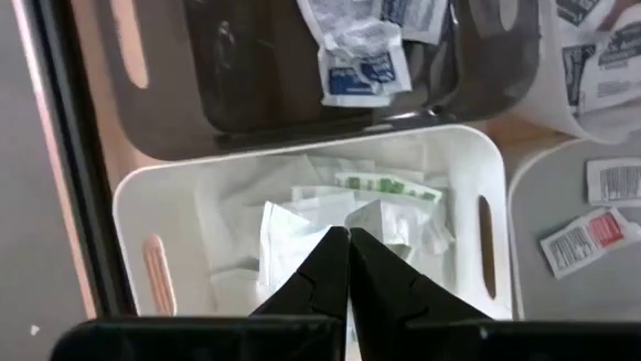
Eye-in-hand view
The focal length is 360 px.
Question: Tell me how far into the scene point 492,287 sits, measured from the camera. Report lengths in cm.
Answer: 20 centimeters

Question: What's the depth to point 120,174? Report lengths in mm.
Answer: 262 millimeters

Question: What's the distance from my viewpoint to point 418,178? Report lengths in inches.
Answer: 9 inches

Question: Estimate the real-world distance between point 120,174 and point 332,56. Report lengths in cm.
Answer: 18 centimeters

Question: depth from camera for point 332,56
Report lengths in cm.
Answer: 23 centimeters

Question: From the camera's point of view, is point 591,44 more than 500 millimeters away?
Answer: no

